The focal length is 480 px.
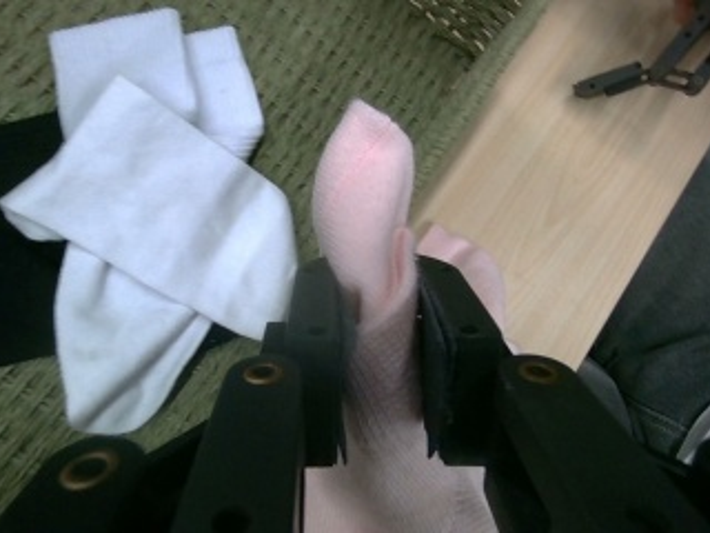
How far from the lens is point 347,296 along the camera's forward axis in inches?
3.80

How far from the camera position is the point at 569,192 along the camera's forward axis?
333 mm

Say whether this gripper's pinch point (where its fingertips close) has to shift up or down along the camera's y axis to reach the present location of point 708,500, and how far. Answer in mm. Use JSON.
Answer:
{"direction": "down", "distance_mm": 19}

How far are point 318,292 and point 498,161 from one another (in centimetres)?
26.1

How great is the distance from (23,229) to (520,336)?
287 millimetres

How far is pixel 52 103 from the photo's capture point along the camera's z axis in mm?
251

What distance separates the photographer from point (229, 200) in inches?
9.97

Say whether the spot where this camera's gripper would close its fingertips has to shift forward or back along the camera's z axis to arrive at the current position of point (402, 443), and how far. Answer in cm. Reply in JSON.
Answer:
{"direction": "back", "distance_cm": 2.0}

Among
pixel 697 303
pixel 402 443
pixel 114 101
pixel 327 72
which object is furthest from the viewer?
pixel 697 303

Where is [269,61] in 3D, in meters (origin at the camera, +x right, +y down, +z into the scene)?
(-0.051, -0.122, 0.283)

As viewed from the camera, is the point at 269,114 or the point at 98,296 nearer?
the point at 98,296

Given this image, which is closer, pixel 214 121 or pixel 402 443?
pixel 402 443

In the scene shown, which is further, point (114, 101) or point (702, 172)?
point (702, 172)

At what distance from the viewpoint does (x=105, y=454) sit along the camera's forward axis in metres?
0.056

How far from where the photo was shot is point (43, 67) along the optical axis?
0.826 ft

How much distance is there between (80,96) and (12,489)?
0.662 ft

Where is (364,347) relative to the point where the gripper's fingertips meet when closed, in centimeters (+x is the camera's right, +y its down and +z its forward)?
(-0.1, 0.8, -2.1)

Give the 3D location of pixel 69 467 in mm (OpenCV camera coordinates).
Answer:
(-34, 24, 54)

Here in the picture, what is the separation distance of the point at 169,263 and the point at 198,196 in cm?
3.7

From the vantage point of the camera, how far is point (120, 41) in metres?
0.247

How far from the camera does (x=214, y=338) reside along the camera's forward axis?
0.247 metres

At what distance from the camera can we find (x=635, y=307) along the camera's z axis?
1.453 ft

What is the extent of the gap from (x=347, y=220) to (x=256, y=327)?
161 mm

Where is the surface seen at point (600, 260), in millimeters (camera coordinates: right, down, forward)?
(165, -4, 334)

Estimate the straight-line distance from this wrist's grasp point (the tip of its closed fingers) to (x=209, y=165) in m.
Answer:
0.164

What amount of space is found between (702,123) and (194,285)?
0.378m

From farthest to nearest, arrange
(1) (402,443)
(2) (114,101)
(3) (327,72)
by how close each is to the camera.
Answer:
(3) (327,72) → (2) (114,101) → (1) (402,443)
